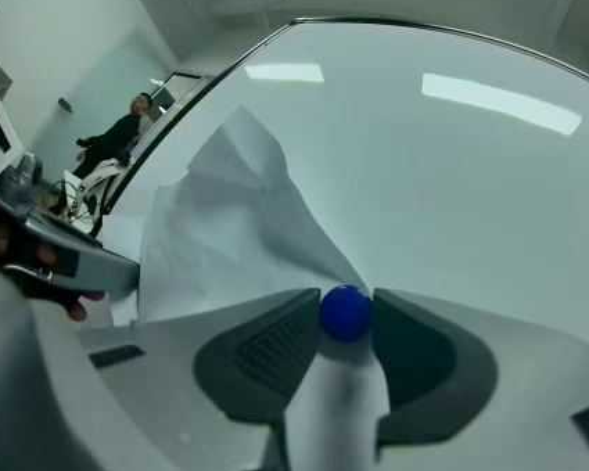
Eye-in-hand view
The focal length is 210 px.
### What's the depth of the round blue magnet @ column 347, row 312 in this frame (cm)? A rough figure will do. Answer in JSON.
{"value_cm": 11}

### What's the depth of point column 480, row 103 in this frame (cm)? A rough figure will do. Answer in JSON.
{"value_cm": 11}

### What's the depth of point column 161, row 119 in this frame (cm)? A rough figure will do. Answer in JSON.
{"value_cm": 197}

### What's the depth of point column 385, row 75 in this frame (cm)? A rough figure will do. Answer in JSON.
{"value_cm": 15}

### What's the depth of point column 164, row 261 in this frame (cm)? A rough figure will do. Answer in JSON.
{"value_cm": 16}

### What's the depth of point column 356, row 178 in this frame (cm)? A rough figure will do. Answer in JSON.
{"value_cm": 13}

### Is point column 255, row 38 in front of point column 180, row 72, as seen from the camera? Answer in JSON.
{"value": true}

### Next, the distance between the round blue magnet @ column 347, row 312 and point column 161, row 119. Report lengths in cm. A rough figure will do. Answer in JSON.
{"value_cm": 269}

